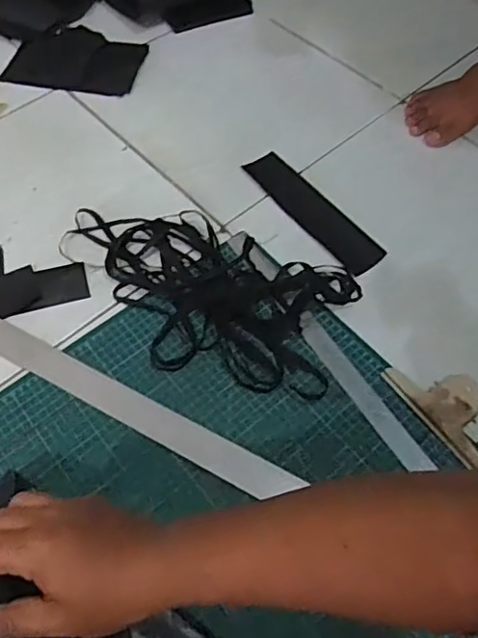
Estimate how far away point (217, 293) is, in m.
0.751
